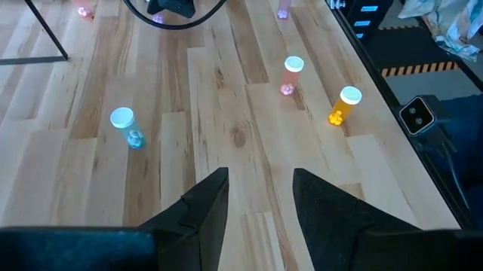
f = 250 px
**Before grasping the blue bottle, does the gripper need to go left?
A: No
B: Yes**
B: Yes

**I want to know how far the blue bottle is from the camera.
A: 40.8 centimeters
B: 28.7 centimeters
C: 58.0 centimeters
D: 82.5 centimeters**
B: 28.7 centimeters

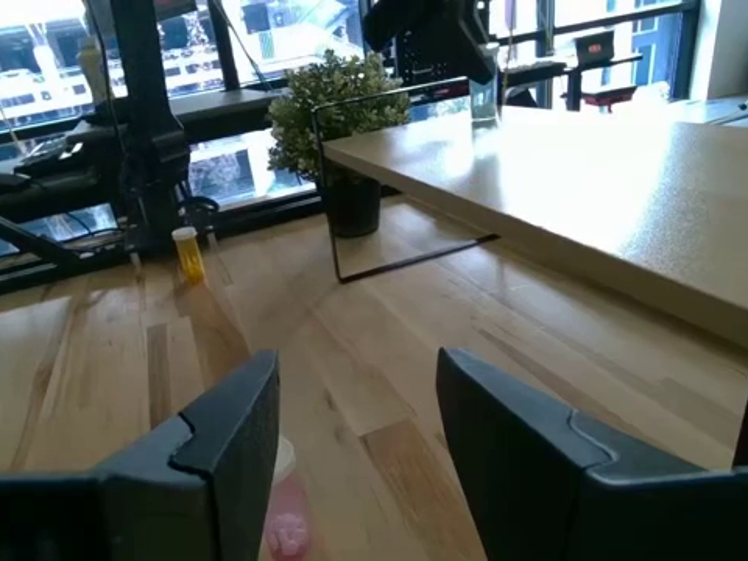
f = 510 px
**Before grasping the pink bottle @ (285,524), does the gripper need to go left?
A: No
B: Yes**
B: Yes

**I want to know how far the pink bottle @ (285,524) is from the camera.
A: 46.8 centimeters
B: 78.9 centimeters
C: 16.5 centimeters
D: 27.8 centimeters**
D: 27.8 centimeters

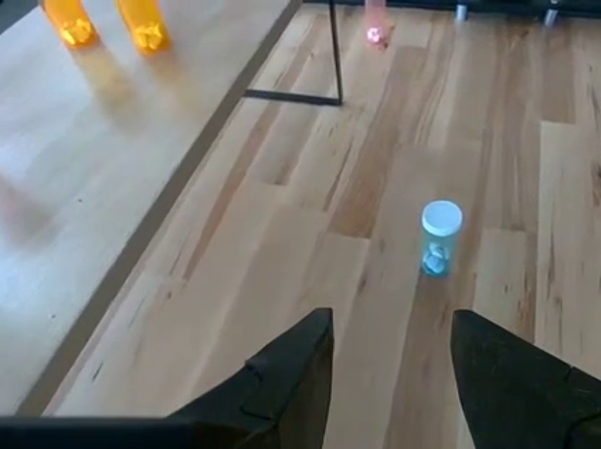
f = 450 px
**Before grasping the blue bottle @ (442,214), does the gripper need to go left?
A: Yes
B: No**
B: No

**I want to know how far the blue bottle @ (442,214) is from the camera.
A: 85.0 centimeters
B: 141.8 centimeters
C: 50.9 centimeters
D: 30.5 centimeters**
D: 30.5 centimeters

